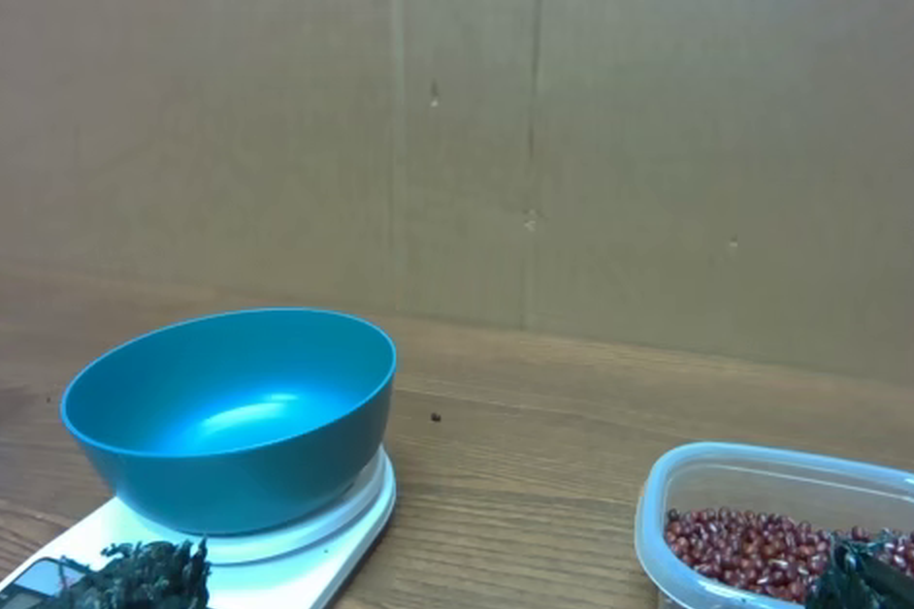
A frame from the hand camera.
<question>From where this photo was taken, how far away is the blue bowl at pixel (224, 414), in millimetres?</question>
<answer>398 millimetres</answer>
<question>distance left right from fingers to the blue bowl at pixel (224, 414), in millimetres?</question>
<answer>186 millimetres to the left</answer>
<question>Check the distance from my fingertips to the white scale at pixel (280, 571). Report lengths in millimetres.</question>
<answer>258 millimetres</answer>
